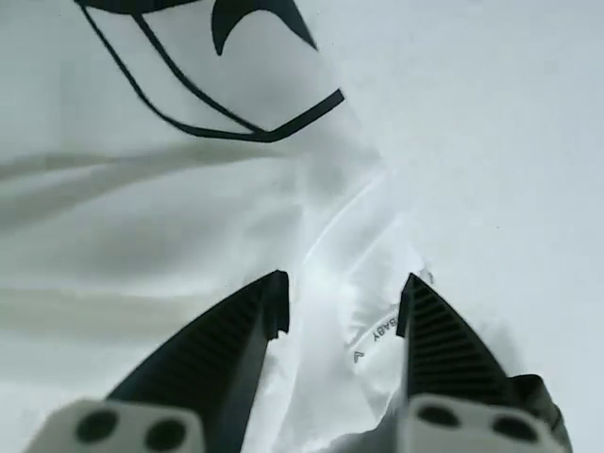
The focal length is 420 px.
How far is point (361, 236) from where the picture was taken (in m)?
0.19

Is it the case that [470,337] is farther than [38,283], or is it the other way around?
[38,283]

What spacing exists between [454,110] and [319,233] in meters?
0.09

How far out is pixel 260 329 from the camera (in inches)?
4.43

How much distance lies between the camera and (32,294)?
141mm

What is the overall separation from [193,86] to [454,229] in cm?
14.0

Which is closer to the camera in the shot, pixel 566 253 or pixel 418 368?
pixel 418 368

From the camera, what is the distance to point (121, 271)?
15.2 centimetres

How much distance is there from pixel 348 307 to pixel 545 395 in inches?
4.49

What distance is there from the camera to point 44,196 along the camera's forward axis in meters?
0.14

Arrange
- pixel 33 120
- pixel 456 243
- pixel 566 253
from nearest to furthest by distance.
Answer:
pixel 33 120, pixel 456 243, pixel 566 253

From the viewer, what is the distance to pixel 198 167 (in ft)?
0.52

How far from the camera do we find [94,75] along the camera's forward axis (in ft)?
0.46

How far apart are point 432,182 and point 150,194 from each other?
0.422 ft

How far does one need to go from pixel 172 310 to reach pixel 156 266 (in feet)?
0.06

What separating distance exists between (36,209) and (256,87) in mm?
87

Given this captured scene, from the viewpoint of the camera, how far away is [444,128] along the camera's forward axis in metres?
0.21

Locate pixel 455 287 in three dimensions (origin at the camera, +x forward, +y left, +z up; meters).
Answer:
(0.221, -0.075, -0.031)

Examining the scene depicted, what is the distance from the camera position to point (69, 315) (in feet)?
0.48

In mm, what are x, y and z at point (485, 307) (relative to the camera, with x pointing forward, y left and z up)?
(232, -95, -44)

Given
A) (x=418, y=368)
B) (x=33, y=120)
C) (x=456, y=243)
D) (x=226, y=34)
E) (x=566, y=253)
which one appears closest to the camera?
(x=418, y=368)

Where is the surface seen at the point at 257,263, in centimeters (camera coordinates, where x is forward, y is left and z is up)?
(17.3, 2.2, -1.5)
